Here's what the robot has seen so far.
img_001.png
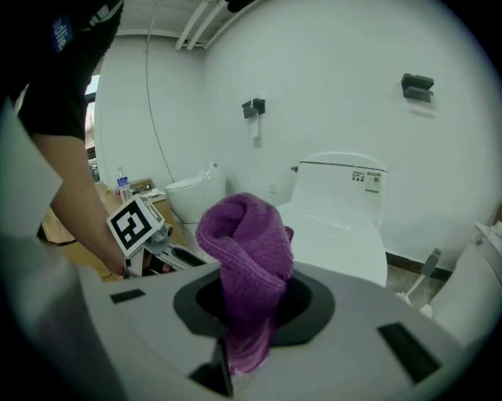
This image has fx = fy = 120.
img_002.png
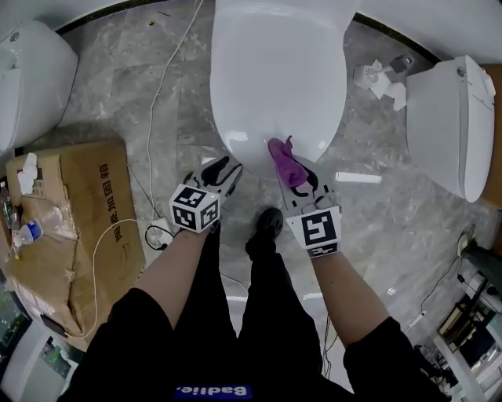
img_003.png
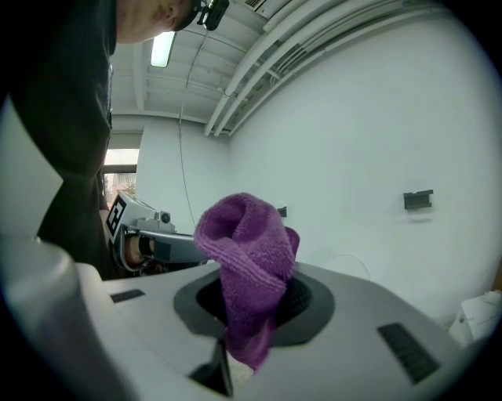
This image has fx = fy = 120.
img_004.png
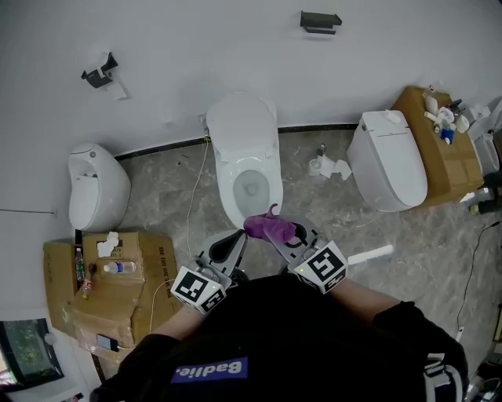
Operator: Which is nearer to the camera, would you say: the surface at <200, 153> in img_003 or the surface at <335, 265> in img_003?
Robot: surface at <335, 265> in img_003
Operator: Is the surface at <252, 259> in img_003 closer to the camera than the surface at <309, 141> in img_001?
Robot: Yes
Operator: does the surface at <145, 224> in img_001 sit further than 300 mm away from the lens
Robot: No
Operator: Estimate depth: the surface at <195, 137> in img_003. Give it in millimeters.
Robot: 1805
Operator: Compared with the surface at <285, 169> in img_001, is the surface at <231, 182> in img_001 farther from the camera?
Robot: Yes
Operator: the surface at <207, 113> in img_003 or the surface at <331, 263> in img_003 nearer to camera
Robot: surface at <331, 263> in img_003
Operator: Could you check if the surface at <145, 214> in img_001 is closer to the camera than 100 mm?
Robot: No
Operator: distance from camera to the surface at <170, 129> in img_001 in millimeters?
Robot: 1220
